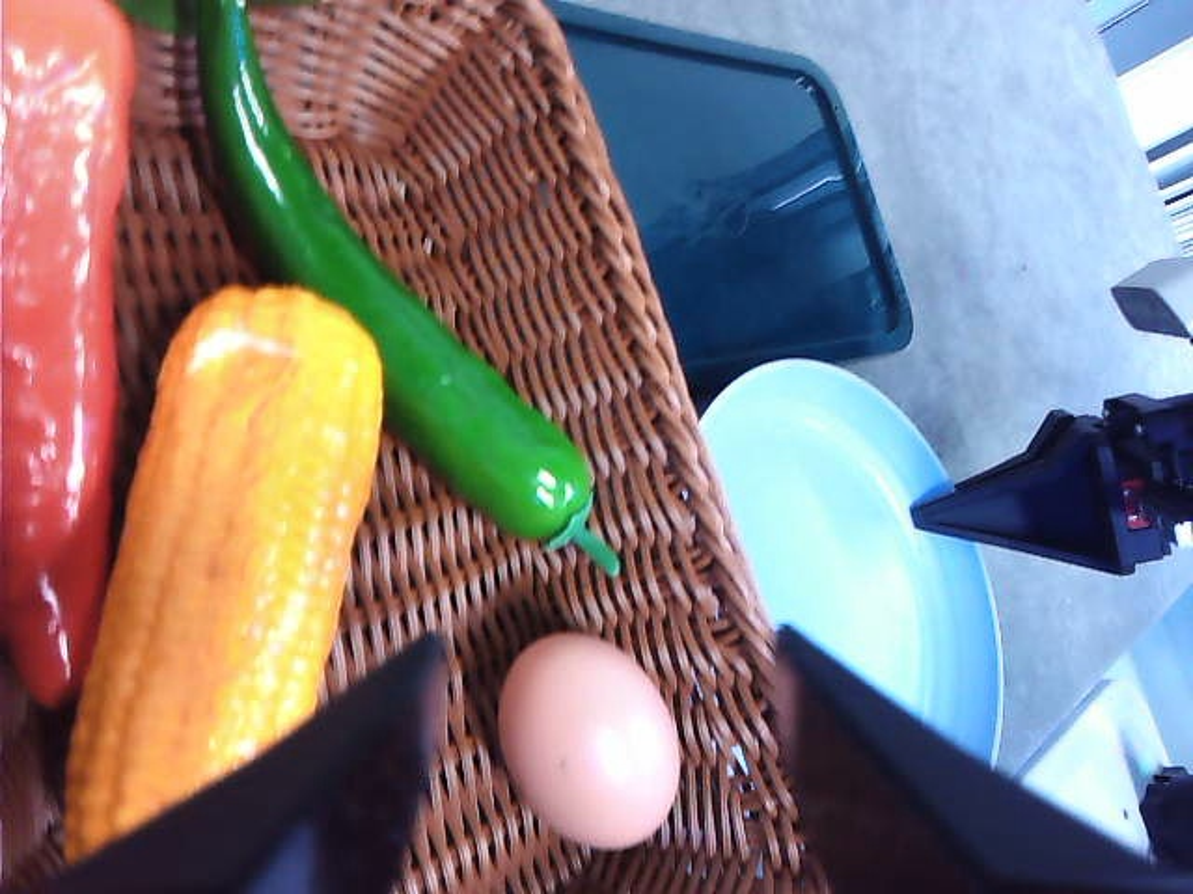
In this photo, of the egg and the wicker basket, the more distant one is the wicker basket.
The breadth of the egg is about 1.7 inches.
